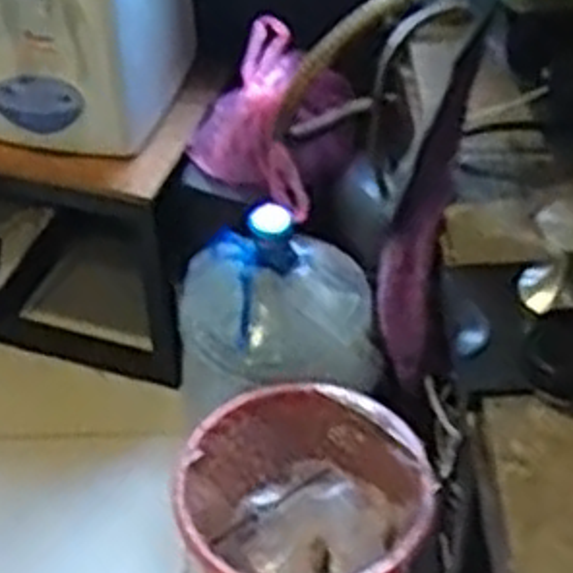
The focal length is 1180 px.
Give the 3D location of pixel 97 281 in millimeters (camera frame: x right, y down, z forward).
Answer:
(-347, -9, 2151)

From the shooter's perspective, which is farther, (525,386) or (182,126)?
(182,126)

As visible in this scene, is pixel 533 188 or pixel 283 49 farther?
pixel 283 49

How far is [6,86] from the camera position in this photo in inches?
70.52

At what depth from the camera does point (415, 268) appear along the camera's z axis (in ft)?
3.367

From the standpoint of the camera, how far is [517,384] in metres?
0.869

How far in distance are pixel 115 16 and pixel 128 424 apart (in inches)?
28.16

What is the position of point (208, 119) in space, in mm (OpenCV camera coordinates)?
(-122, -261, 1826)

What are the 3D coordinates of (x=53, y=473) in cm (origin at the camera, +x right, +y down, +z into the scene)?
(-40.3, 32.2, 202.9)

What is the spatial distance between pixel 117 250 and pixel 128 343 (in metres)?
0.170

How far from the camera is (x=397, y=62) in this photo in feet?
3.878

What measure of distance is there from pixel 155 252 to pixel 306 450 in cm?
57.6

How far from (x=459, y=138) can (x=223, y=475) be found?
2.568ft

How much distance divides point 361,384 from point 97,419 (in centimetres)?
52.1

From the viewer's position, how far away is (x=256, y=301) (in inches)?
65.86

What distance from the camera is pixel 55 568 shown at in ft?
6.390

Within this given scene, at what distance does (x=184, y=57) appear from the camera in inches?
74.69

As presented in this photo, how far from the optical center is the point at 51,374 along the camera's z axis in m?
2.099

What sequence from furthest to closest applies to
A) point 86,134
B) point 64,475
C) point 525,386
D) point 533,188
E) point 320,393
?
point 64,475 > point 86,134 > point 320,393 > point 533,188 > point 525,386

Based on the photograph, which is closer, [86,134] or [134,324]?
[86,134]

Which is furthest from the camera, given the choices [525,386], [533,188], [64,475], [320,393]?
[64,475]

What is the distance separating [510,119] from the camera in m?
1.028

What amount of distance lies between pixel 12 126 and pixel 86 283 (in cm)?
39.6
